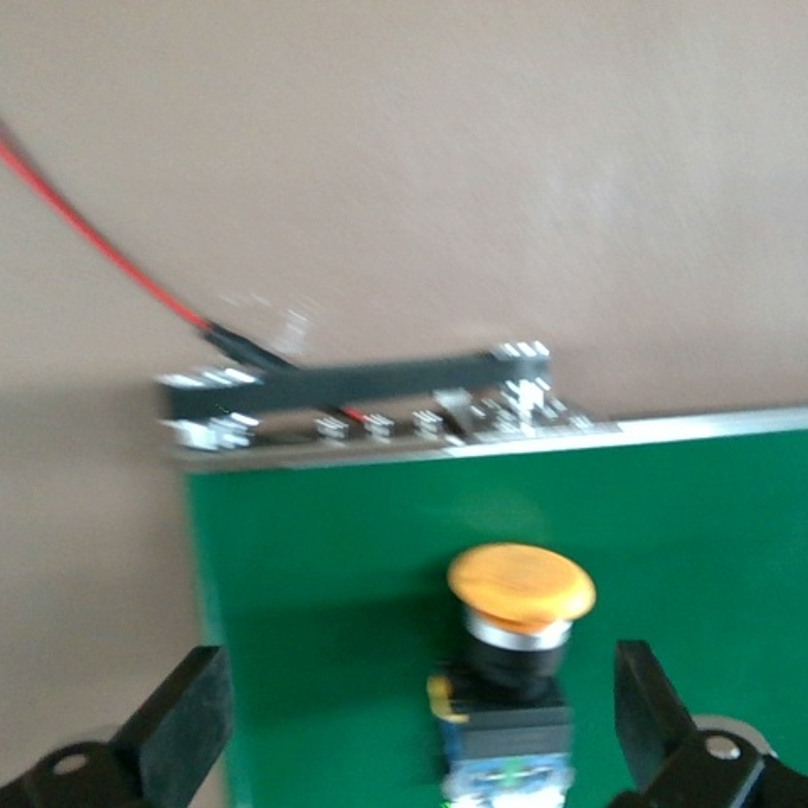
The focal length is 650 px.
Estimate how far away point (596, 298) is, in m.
0.265
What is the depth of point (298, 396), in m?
0.190
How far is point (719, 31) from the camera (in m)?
0.254
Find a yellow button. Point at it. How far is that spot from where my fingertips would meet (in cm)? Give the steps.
Where the fingertips would meet: at (425, 657), depth ≈ 16.4 cm
Yellow button: at (522, 588), depth ≈ 19.0 cm
Ahead = object depth - fingertip depth = 19.0 - 16.4 = 2.6 cm
Right of the fingertips ≈ 2.7 cm
Down from the fingertips ≈ -1.1 cm
Total distance = √(ahead² + right² + down²) = √(2.6² + 2.7² + (-1.1)²) = 3.9 cm
